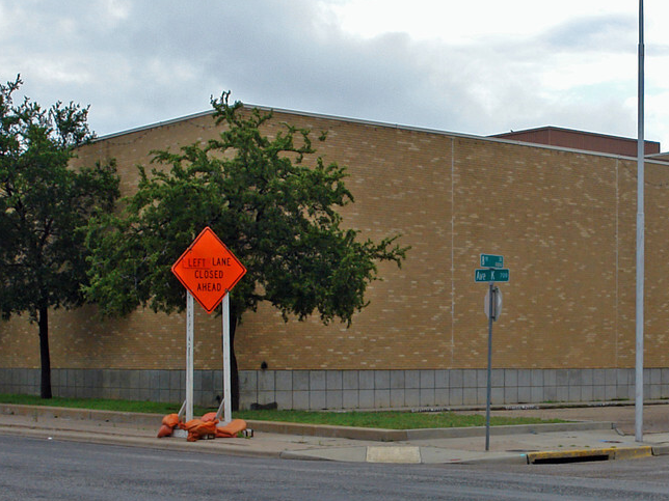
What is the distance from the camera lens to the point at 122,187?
38720mm

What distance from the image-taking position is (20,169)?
3777 centimetres

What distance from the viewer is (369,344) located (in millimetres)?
34227

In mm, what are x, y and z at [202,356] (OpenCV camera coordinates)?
(-3297, 2703, 34451)

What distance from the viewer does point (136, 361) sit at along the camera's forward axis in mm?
37248

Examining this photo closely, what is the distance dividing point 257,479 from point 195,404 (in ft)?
58.7

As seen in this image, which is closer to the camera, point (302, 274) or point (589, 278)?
point (302, 274)

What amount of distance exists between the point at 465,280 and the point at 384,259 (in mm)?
4386

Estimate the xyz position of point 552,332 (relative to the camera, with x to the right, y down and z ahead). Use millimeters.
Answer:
(6295, 2378, 37700)

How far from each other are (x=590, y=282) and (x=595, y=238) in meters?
1.35

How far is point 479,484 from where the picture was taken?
1631 centimetres

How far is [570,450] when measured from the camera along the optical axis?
2246 centimetres

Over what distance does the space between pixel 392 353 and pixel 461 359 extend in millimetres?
2274

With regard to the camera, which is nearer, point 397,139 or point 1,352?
point 397,139

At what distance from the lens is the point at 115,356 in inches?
1505

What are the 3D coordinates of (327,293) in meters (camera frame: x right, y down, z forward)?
(-0.10, 0.92, 28.70)

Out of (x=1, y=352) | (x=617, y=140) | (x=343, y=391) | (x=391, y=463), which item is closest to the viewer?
(x=391, y=463)

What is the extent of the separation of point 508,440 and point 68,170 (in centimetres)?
1855

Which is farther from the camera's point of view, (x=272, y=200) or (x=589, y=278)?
(x=589, y=278)

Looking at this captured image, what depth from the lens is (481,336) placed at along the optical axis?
36.0 metres

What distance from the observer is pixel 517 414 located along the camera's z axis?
33325mm

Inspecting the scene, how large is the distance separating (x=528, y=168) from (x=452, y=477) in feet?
67.7

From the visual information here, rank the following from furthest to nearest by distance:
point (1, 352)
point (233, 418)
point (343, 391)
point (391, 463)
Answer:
point (1, 352)
point (343, 391)
point (233, 418)
point (391, 463)
